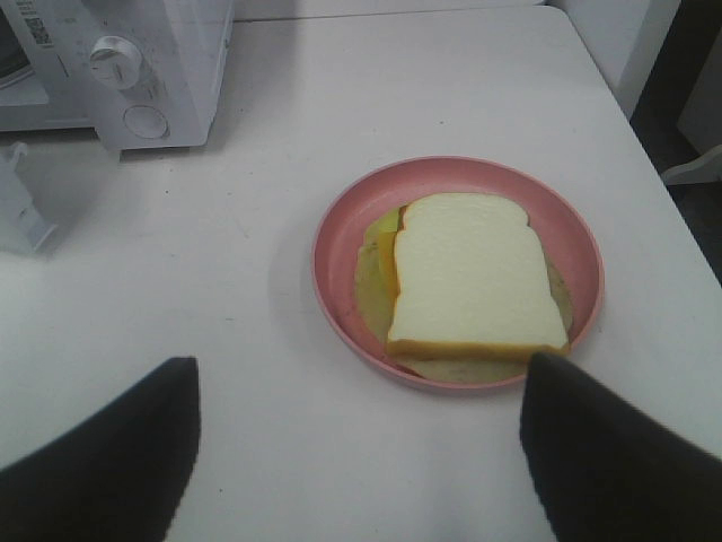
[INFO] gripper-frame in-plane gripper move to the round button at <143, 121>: 17.9cm left, 0.1cm up
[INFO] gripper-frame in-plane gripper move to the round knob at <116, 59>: 17.5cm left, 5.3cm up
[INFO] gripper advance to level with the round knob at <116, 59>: 35.1cm
